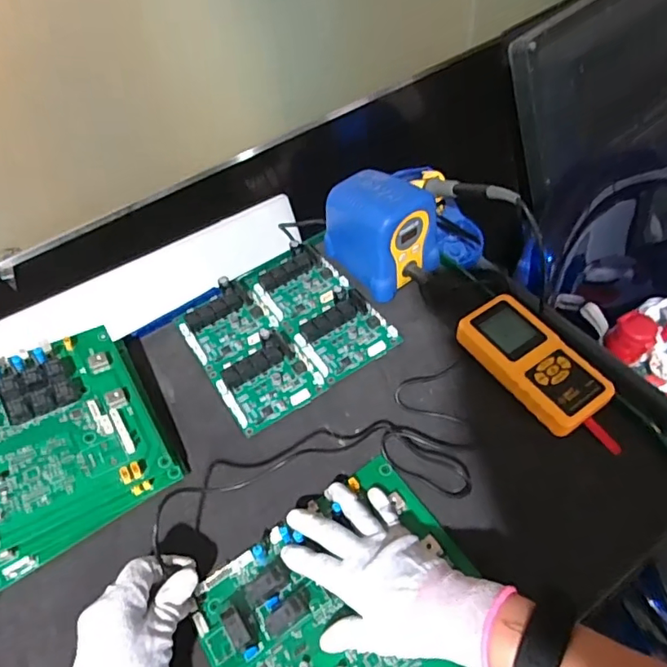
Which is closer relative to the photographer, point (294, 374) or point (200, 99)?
point (294, 374)

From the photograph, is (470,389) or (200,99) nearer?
(470,389)

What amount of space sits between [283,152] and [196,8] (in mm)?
318

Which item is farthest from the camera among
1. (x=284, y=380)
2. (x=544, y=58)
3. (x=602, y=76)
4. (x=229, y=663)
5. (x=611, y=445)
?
(x=602, y=76)

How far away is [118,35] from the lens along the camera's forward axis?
40.32 inches

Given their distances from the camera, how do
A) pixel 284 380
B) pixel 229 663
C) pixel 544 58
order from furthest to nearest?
pixel 544 58 → pixel 284 380 → pixel 229 663

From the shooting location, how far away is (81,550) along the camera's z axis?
0.456 meters

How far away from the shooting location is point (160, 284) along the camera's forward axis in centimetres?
85.7

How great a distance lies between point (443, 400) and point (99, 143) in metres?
0.861

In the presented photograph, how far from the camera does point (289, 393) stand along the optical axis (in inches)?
20.73

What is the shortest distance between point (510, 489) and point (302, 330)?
0.254 m

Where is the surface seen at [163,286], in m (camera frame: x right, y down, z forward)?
(-0.276, -0.076, 0.856)

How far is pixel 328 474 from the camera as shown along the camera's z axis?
0.474 m

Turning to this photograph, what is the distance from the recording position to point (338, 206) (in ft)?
1.883

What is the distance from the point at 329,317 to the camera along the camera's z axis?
22.32 inches

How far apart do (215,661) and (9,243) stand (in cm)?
81.4

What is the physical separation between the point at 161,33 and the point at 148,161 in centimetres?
24.9

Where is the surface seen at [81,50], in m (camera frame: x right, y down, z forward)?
(-0.476, -0.534, 0.999)

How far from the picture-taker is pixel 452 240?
2.187ft

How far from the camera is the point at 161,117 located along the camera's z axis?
105.1cm

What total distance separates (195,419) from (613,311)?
831 millimetres

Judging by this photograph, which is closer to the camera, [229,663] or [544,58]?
[229,663]

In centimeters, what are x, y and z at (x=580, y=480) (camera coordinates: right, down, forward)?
(21.5, 12.8, 46.0)
